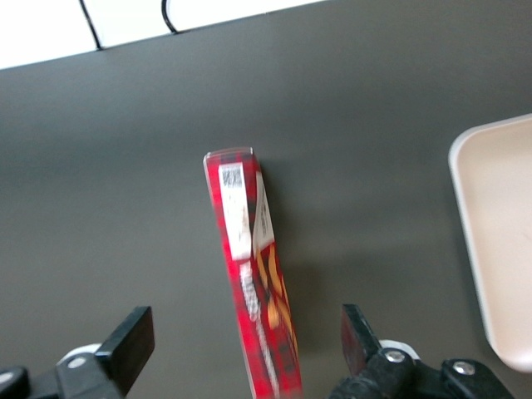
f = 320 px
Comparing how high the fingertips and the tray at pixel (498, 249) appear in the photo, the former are lower.
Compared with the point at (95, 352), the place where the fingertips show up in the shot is higher.
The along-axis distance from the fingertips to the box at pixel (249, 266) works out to 3in.
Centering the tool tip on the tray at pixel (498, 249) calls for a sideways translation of 11in right.
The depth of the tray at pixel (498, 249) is 14in.
